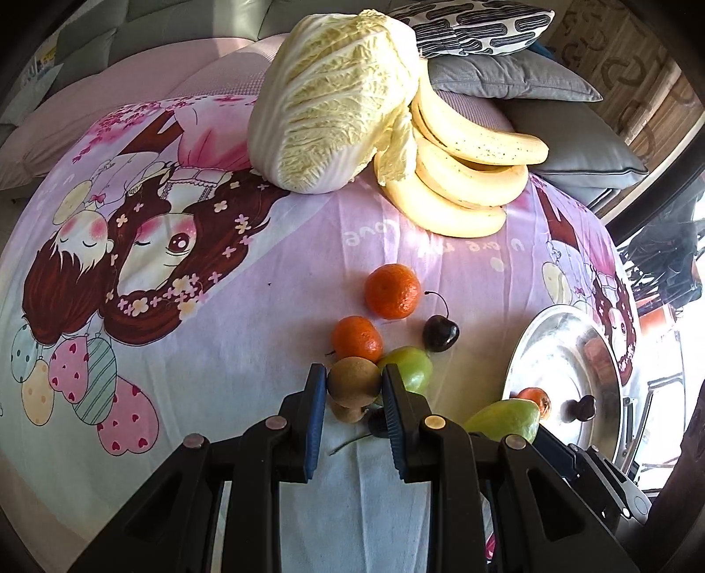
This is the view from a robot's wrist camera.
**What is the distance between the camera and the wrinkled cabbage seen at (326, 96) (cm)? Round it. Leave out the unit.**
12

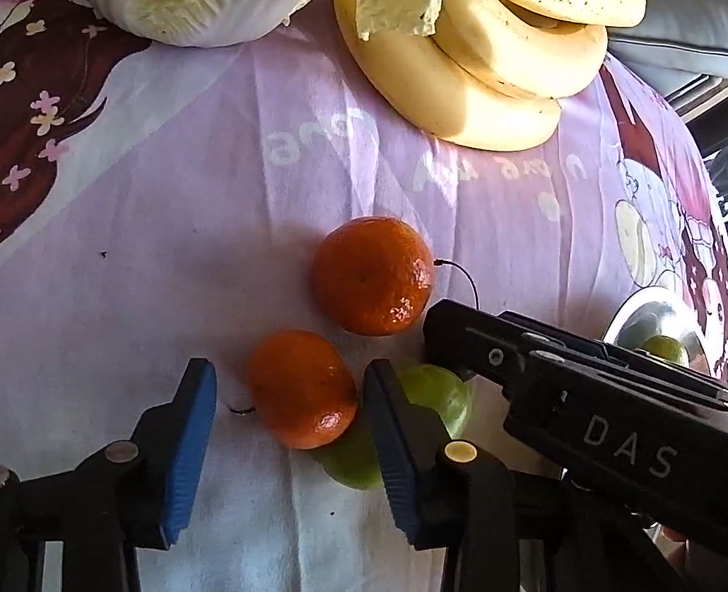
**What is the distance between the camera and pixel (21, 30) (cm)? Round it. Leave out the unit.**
11

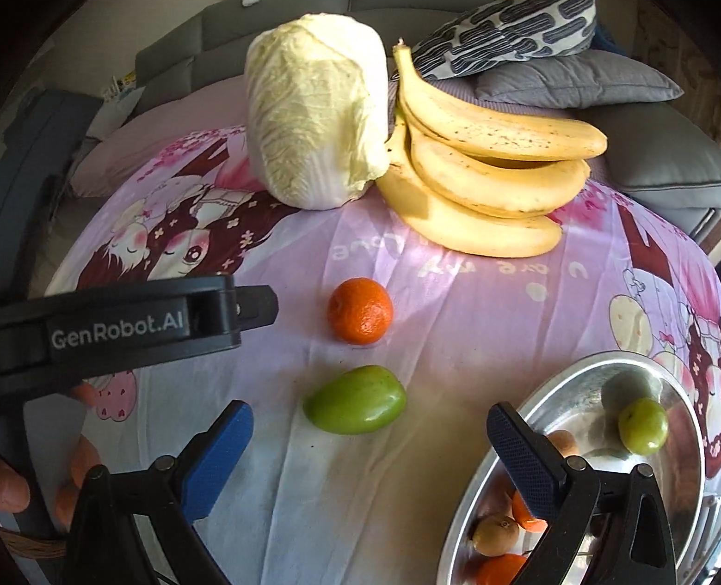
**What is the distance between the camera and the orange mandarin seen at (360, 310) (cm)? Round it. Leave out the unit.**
16

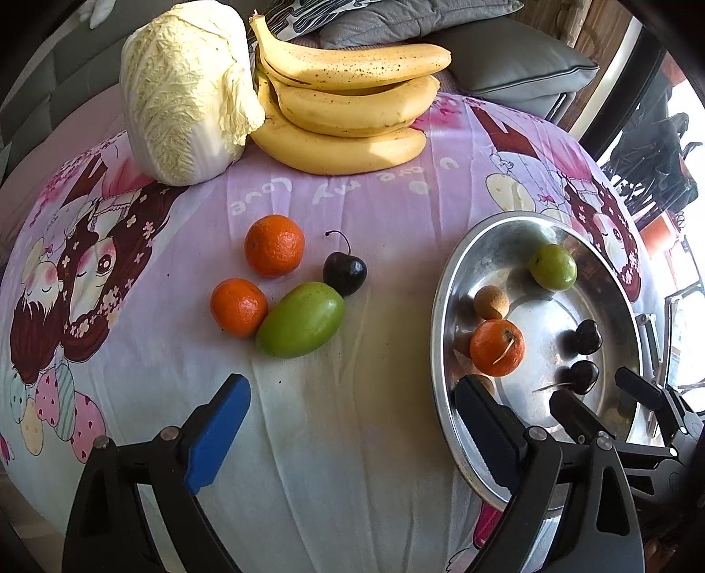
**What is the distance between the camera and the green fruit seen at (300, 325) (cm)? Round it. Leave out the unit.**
14

